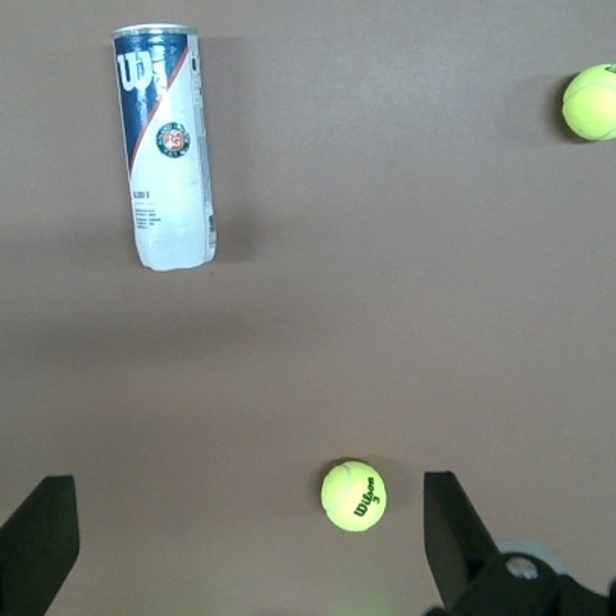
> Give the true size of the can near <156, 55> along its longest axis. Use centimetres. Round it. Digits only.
21
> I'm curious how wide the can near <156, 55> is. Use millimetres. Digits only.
71
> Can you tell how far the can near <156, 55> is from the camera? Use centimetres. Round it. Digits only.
49
